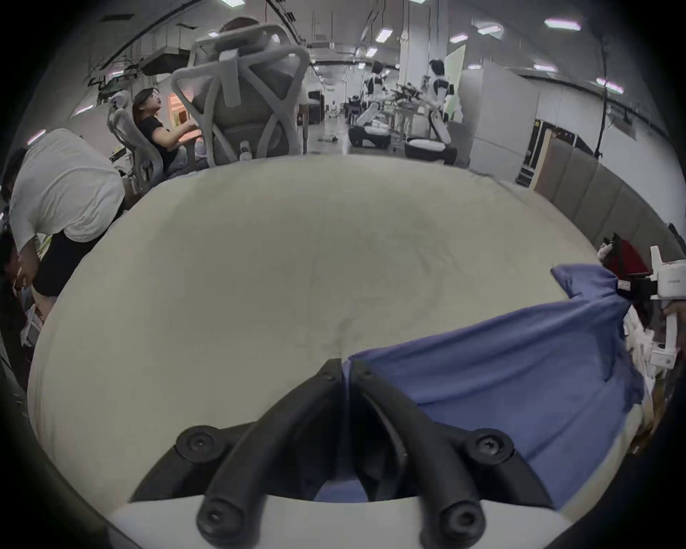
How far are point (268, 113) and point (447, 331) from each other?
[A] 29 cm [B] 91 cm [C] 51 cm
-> B
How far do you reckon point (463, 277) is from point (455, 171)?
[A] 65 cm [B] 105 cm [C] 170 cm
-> A
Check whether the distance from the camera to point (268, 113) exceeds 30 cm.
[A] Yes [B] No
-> A
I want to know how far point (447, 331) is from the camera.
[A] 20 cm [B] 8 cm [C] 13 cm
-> A
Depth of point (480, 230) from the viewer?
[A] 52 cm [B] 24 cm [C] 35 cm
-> C
